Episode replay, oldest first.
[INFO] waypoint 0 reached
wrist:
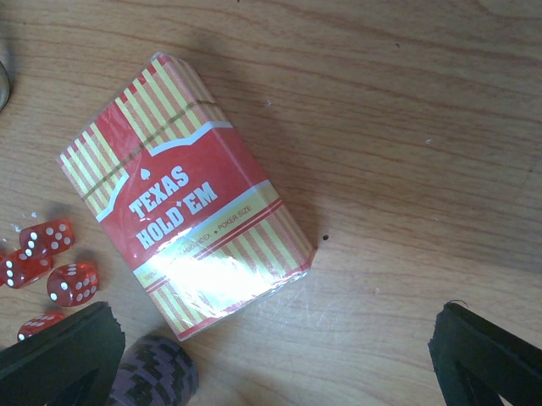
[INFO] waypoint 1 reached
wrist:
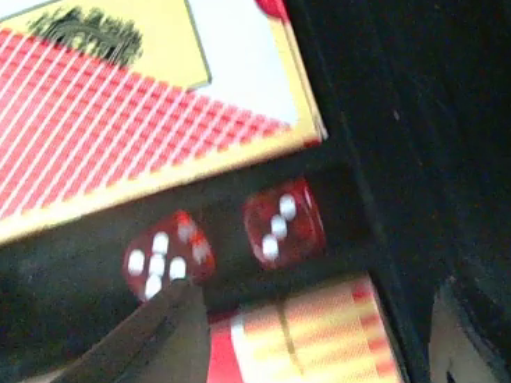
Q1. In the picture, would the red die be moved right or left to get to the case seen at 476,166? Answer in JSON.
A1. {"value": "right"}

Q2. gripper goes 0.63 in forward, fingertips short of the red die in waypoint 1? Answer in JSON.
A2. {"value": true}

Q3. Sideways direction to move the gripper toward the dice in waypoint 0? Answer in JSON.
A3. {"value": "left"}

